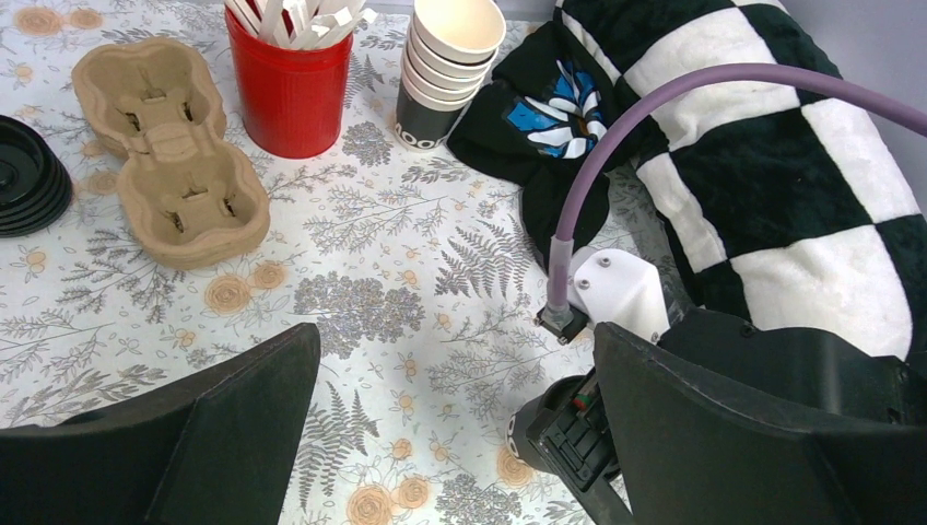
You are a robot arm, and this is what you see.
Before I do anything, I need to know how wide the moulded cardboard carrier is. I need it in cm.
10.0cm
From this vantage point, how far off is the black lid? I need it in cm.
37.2cm
